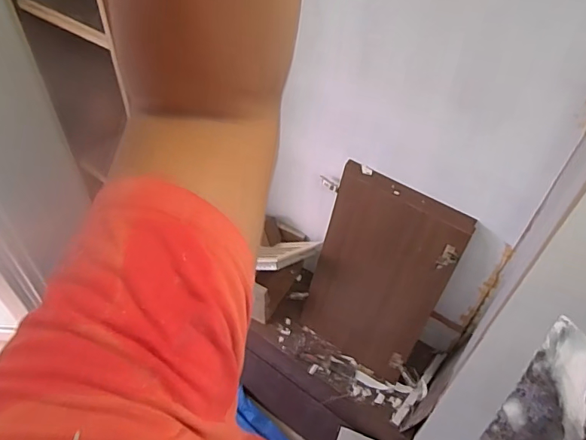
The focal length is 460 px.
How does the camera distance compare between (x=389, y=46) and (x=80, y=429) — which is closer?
(x=80, y=429)

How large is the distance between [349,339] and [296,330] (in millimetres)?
199

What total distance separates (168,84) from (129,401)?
14.7 centimetres

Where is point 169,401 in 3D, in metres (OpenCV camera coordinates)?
(-0.054, 0.079, 0.199)

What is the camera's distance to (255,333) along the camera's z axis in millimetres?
1633

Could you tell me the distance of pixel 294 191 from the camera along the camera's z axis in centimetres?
159.8

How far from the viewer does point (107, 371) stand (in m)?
0.188

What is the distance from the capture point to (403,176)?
48.88 inches

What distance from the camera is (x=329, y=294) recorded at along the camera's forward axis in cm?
155.2

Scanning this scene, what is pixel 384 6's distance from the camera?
3.451ft

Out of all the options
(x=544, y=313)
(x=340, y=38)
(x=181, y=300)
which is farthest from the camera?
(x=340, y=38)

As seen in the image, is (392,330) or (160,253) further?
(392,330)

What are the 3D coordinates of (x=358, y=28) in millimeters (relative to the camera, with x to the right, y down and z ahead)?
(160, -466, 1112)

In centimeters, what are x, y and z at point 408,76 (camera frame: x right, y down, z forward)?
(27.8, -34.5, 109.9)

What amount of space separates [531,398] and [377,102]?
90.0 centimetres

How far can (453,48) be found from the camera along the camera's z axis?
39.71 inches

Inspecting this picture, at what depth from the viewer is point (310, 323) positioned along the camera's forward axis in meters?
1.633

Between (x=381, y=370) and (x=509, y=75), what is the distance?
100.5cm

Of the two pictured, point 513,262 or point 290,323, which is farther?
point 290,323

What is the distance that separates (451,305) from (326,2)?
0.967 meters

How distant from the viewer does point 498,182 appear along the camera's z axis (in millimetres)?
1097

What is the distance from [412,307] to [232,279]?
1247 mm

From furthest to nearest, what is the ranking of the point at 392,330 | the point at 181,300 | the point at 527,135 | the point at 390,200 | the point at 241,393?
1. the point at 241,393
2. the point at 392,330
3. the point at 390,200
4. the point at 527,135
5. the point at 181,300
